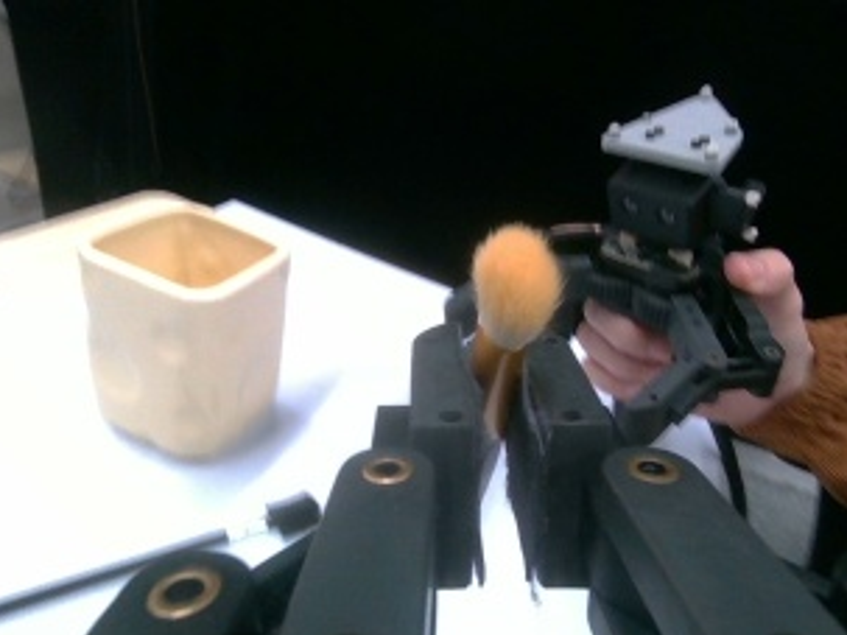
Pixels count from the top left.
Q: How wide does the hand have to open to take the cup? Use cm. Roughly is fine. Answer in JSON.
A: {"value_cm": 9}
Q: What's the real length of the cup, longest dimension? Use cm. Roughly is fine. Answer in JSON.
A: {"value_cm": 14}
